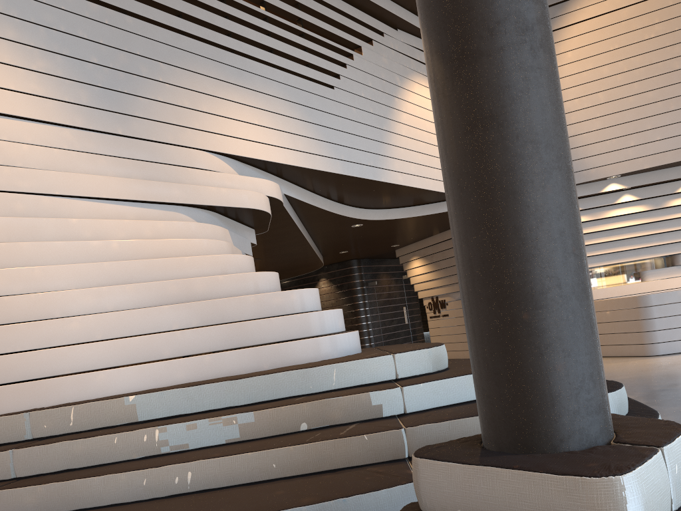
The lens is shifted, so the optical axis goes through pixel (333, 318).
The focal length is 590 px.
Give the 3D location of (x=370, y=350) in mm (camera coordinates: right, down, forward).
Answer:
(280, 236, 4423)

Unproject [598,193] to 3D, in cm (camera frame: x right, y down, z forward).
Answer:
(405, -192, 898)

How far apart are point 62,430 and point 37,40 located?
2820mm

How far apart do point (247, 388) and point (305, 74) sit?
4.41 meters

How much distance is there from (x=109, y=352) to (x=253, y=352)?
0.90 metres

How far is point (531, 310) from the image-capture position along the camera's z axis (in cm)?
160

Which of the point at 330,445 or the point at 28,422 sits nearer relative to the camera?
the point at 330,445

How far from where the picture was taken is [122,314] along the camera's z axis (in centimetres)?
380

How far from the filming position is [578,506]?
4.48ft

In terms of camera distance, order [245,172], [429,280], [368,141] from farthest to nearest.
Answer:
1. [429,280]
2. [368,141]
3. [245,172]

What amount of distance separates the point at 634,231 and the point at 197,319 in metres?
7.85

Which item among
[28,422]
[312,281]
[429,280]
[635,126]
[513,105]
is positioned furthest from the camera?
[312,281]

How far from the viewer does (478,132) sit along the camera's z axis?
1635mm

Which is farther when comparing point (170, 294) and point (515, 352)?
point (170, 294)

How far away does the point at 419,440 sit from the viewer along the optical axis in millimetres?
3118

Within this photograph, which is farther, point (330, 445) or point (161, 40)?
point (161, 40)

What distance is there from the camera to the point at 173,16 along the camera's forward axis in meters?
5.22

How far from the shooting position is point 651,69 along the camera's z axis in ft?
27.4

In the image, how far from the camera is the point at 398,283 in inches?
565

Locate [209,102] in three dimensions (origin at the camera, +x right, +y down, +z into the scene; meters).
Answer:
(-1.15, -2.00, 5.43)

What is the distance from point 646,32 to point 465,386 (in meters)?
7.52

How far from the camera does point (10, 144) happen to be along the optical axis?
13.0ft

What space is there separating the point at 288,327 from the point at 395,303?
34.7 ft
